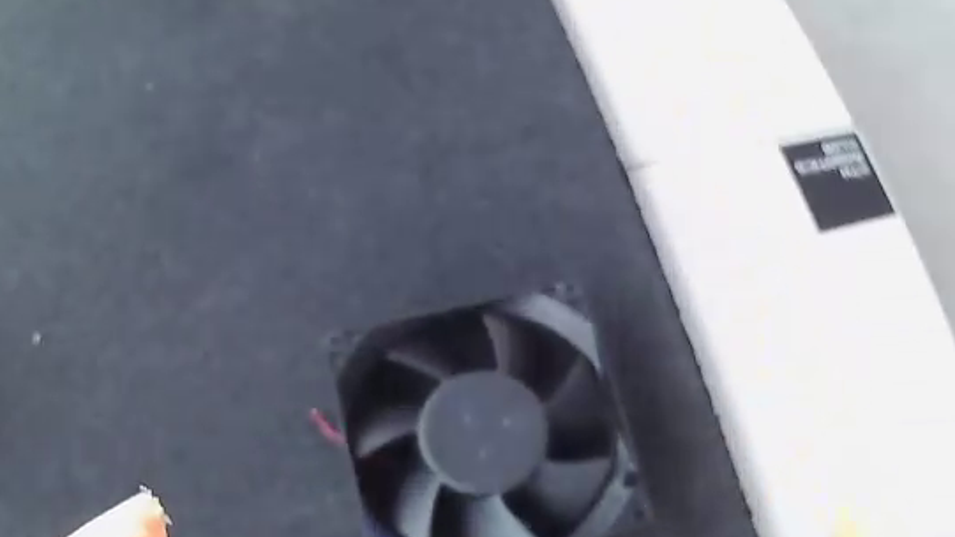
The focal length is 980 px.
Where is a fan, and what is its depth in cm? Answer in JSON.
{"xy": [488, 449], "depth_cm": 31.9}
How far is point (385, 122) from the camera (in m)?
0.395
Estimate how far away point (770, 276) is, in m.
0.389
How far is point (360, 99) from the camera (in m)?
0.398
